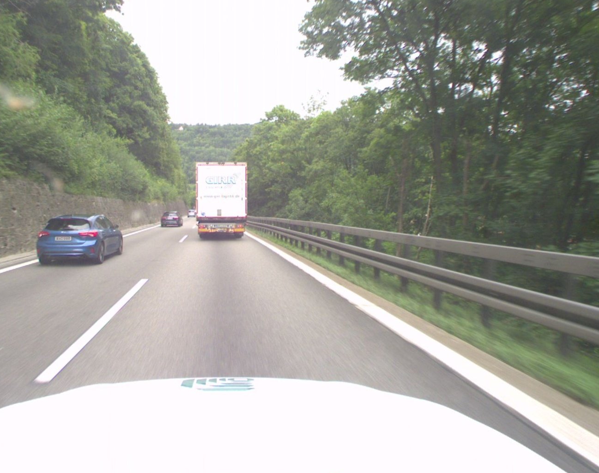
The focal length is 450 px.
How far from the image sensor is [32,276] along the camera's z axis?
33.5 ft

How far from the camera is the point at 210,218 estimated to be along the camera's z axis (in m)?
21.3

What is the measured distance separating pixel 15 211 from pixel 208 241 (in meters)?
9.42

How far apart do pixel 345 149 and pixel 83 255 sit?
116ft

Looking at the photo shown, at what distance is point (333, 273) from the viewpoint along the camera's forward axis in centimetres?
1155

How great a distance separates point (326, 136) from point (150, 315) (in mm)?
41891

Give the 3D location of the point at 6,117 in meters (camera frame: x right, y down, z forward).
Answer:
(-12.39, -4.93, 16.73)

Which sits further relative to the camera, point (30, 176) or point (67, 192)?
point (67, 192)

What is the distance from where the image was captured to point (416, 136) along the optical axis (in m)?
17.2

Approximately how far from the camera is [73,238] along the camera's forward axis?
10.5 meters

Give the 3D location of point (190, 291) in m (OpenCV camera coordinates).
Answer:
(-2.10, 1.04, 8.35)

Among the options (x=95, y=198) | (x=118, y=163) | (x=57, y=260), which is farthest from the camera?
(x=118, y=163)

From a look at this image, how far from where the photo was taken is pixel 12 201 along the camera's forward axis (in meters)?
14.0

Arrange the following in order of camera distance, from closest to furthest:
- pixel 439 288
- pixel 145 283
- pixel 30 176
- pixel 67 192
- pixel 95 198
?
pixel 439 288 < pixel 145 283 < pixel 30 176 < pixel 67 192 < pixel 95 198

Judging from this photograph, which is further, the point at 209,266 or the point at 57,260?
the point at 209,266

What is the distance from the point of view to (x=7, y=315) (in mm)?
6100

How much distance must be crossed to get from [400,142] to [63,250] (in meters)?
15.2

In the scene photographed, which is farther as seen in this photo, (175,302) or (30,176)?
(30,176)

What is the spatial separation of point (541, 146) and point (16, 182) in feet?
54.1

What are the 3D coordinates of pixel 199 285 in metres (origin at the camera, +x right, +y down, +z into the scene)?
(-2.09, 1.01, 9.02)

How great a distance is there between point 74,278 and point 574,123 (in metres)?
12.7

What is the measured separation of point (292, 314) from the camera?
260 inches

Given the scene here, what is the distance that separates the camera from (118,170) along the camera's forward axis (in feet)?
106
